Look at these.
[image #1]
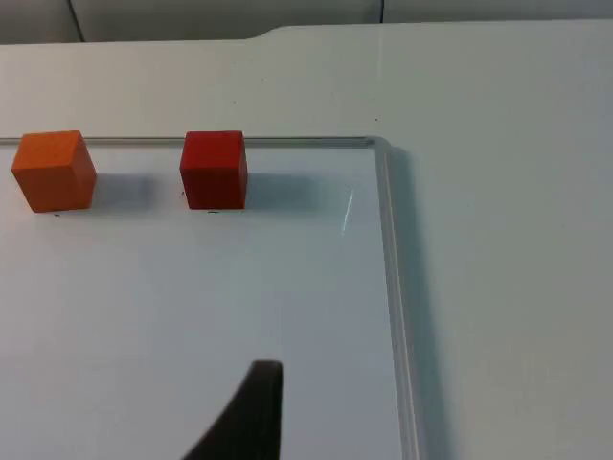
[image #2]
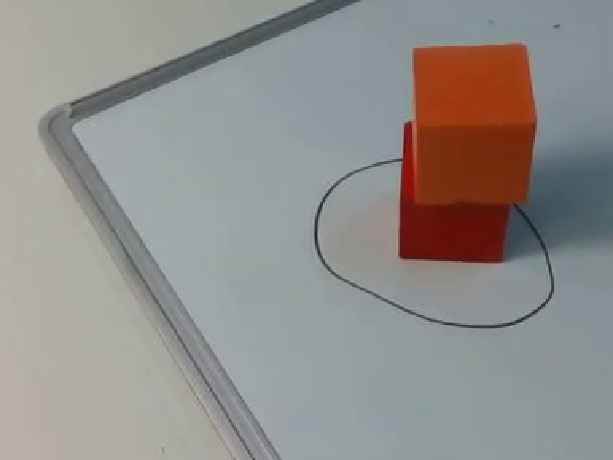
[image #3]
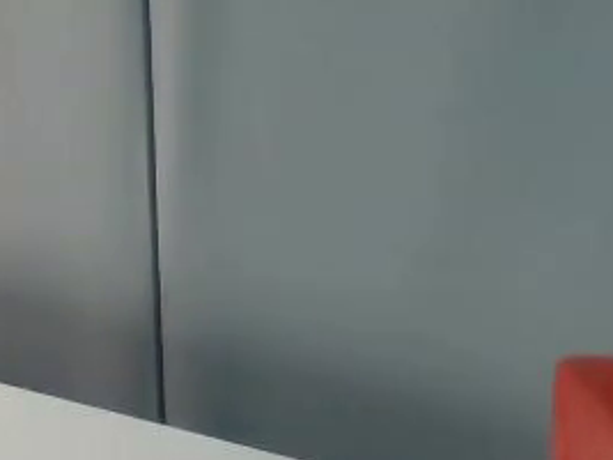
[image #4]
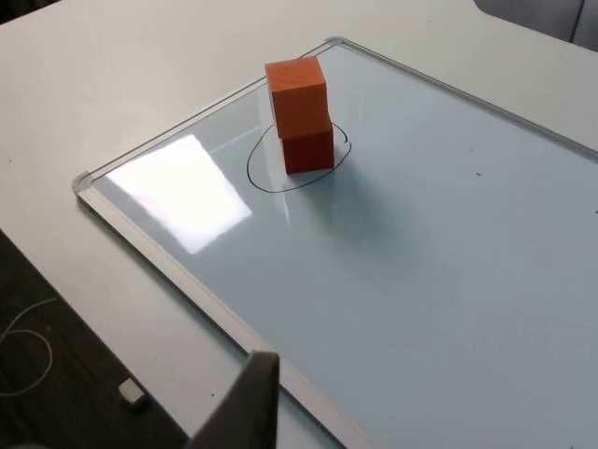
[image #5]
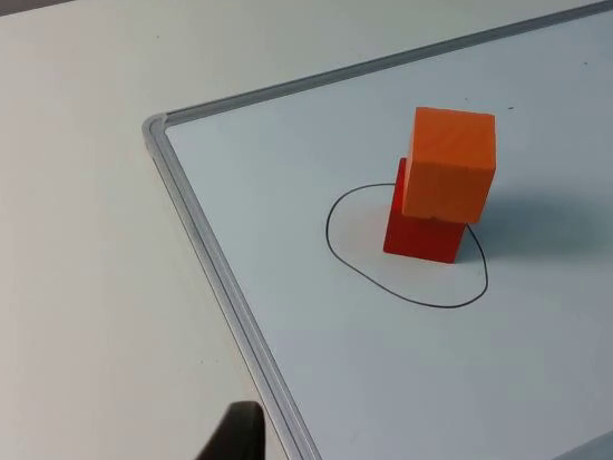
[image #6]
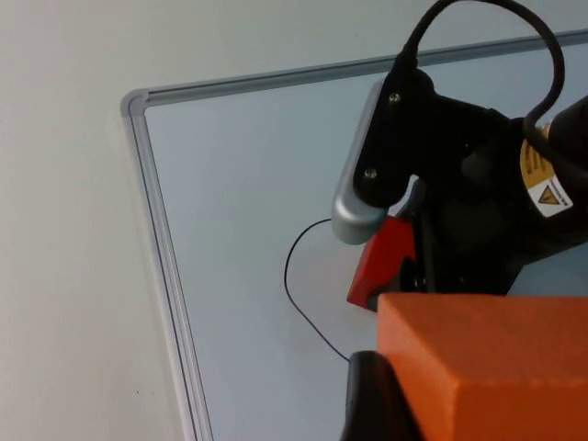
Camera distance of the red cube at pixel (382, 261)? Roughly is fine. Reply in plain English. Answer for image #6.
Its depth is about 36 centimeters.
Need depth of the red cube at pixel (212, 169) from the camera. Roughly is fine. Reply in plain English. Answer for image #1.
Roughly 48 centimeters.
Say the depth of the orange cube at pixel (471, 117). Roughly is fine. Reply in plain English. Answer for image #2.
About 41 centimeters from the camera.
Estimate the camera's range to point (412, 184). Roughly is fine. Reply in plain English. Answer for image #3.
I'd estimate 74 centimeters.
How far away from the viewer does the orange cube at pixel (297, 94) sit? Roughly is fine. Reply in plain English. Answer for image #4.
Roughly 50 centimeters.
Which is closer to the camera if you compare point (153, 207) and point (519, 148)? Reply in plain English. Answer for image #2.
That's point (519, 148).
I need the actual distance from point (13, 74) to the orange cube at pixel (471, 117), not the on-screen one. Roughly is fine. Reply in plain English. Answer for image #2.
It's about 34 centimeters.
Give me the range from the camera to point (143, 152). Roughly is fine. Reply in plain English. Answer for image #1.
Roughly 58 centimeters from the viewpoint.
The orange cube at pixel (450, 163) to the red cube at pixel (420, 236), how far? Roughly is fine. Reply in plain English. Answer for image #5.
approx 8 centimeters
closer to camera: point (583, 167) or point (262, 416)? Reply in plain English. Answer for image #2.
Point (262, 416) is closer.
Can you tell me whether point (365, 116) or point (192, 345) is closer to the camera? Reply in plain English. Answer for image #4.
point (192, 345)
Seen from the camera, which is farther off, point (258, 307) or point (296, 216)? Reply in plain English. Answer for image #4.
The farther one is point (296, 216).
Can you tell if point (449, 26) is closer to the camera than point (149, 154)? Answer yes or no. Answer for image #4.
no
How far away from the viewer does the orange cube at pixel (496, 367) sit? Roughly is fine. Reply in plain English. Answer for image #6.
The camera is 9 centimeters from the orange cube at pixel (496, 367).
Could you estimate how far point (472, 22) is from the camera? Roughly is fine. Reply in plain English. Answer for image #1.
Around 74 centimeters.
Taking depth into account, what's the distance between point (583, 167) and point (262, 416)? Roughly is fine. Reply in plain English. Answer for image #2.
About 22 centimeters.
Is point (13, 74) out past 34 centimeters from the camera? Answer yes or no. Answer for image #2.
yes
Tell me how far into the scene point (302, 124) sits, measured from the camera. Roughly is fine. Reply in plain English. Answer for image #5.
The camera is 59 centimeters from point (302, 124).
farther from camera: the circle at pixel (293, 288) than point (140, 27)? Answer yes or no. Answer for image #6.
no
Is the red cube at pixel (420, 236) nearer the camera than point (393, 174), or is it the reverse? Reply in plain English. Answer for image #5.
It looks like the red cube at pixel (420, 236) is nearer.
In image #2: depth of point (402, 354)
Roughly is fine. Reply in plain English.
Roughly 46 centimeters from the viewpoint.
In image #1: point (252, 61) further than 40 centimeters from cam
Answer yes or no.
yes
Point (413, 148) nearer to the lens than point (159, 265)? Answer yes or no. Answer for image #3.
yes
